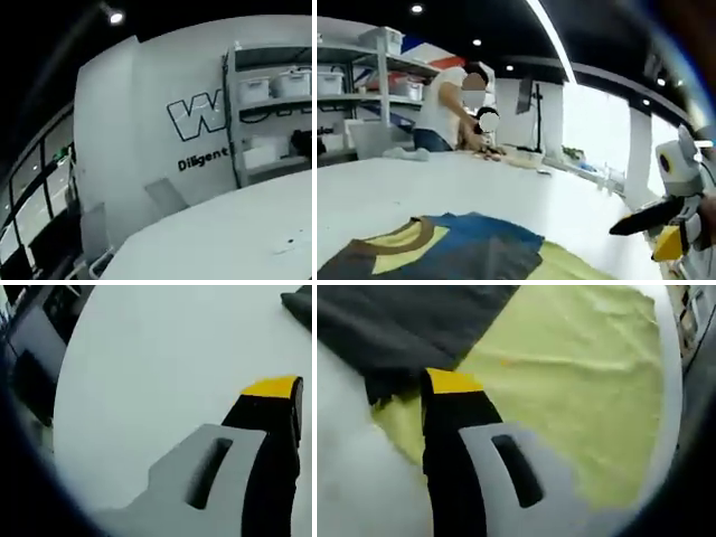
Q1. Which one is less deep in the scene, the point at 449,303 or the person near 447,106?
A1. the point at 449,303

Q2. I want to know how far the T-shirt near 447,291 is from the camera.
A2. about 22.1cm

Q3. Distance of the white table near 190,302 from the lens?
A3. about 23.4cm

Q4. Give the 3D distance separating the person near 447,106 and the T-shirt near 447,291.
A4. about 149.7cm

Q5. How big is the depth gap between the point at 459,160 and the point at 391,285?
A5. about 75.8cm

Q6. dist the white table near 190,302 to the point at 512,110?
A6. about 637.9cm

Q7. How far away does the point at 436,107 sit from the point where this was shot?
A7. about 121.9cm

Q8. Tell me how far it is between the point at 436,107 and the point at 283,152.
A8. about 147.5cm

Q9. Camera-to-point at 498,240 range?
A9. about 30.0cm

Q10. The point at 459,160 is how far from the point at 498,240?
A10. about 88.5cm

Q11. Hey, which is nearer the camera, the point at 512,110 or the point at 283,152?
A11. the point at 283,152

